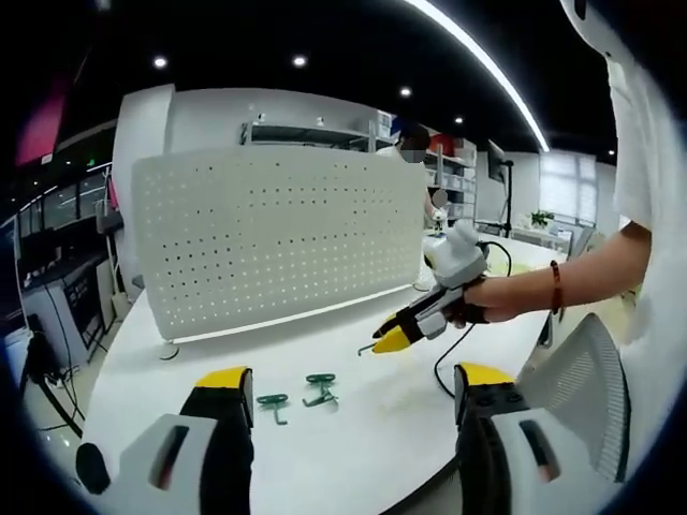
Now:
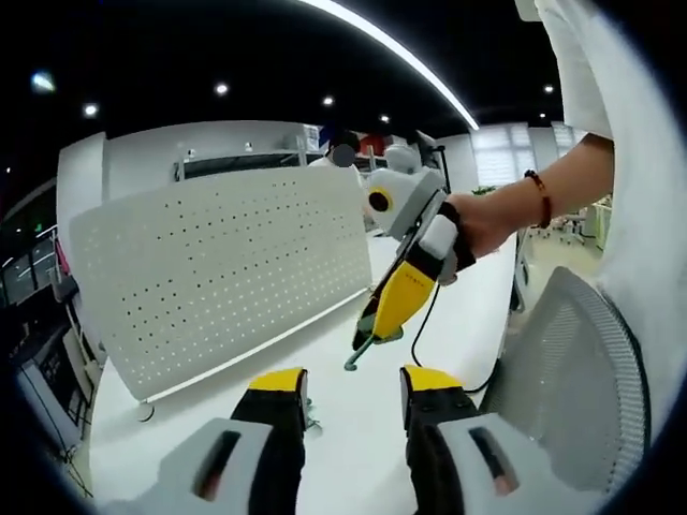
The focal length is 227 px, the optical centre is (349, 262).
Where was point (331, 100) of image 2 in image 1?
[408, 91]
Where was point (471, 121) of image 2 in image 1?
[543, 142]
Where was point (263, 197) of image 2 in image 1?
[333, 177]
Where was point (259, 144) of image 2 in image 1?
[331, 121]
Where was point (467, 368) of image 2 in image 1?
hidden
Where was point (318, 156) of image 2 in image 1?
[387, 144]
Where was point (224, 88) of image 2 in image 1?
[302, 61]
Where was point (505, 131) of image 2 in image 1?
[573, 160]
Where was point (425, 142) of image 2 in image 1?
[495, 153]
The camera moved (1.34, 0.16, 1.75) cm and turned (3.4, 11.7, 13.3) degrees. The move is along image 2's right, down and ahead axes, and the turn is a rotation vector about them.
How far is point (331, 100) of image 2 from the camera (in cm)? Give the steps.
In image 1: (408, 91)
Lens distortion: too large to triangulate
Depth by eye: about 303.3 cm
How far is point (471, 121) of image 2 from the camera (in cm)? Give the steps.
In image 1: (543, 142)
Lens distortion: too large to triangulate
Depth by eye: about 375.3 cm
